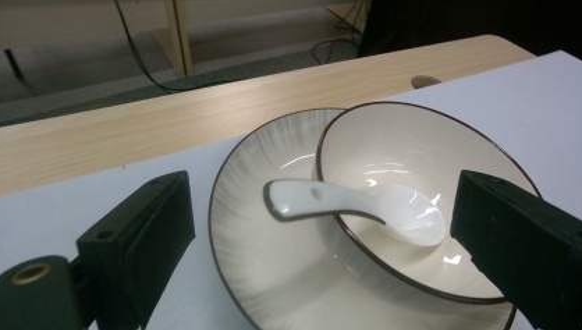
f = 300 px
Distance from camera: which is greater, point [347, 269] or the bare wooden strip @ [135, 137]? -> For point [347, 269] versus the bare wooden strip @ [135, 137], the deeper object is the bare wooden strip @ [135, 137].
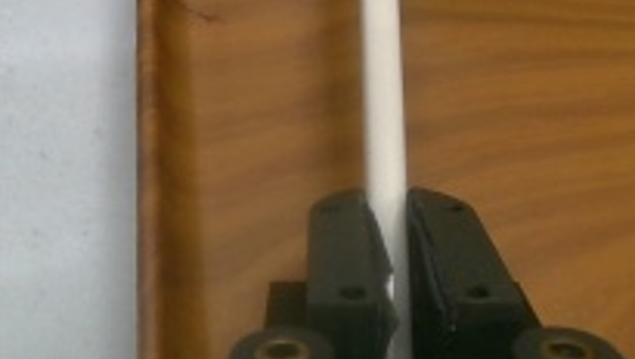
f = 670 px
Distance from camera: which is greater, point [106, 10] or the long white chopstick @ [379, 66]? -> For point [106, 10] versus the long white chopstick @ [379, 66], the deeper object is point [106, 10].
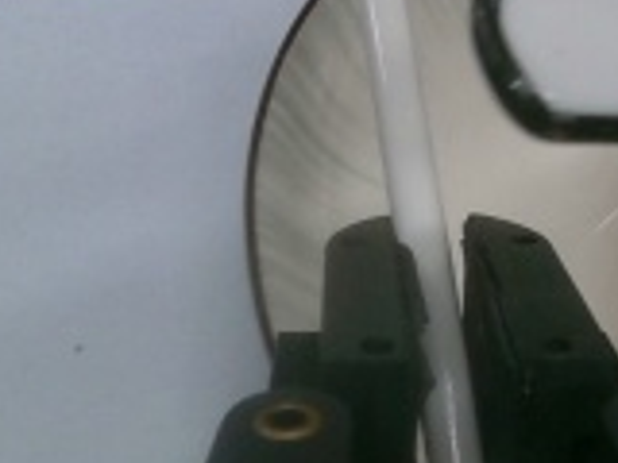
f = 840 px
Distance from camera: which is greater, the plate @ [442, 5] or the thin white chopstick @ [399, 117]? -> For the plate @ [442, 5] versus the thin white chopstick @ [399, 117], the deeper object is the plate.
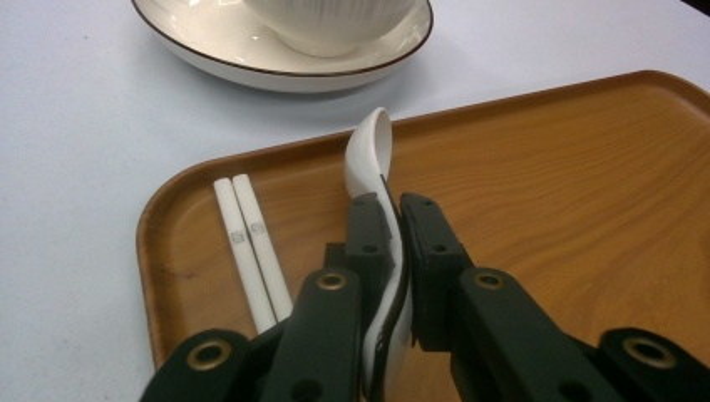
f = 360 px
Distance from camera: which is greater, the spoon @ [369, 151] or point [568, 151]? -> For the spoon @ [369, 151] versus point [568, 151], the deeper object is point [568, 151].
